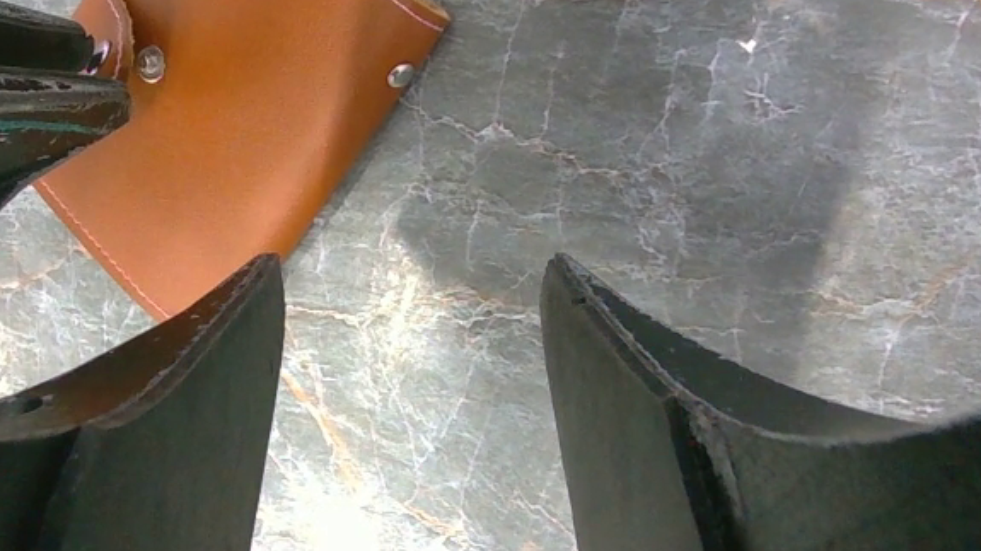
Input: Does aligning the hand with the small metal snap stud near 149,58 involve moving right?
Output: Nope.
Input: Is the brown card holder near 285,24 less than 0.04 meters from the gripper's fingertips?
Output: Nope.
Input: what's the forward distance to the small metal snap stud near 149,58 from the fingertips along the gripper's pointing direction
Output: 0.056 meters.
